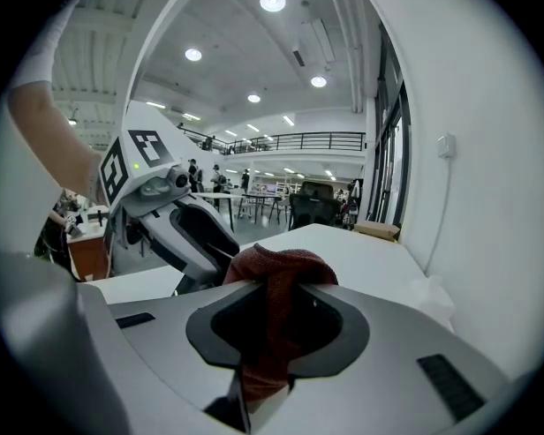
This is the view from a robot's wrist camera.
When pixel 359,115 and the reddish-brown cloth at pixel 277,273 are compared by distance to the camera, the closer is the reddish-brown cloth at pixel 277,273.
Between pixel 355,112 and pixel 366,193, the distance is 3.38 m.
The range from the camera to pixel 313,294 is 0.08 m.
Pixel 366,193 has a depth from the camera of 3.50 m.
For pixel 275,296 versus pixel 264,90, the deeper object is pixel 264,90.
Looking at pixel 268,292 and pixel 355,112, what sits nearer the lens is pixel 268,292.
